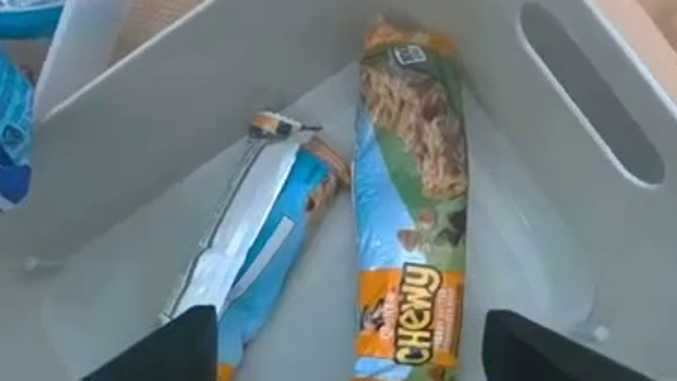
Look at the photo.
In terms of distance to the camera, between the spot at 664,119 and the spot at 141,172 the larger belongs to the spot at 141,172.
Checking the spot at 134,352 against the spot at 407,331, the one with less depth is the spot at 134,352.
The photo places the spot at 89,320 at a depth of 218 mm.
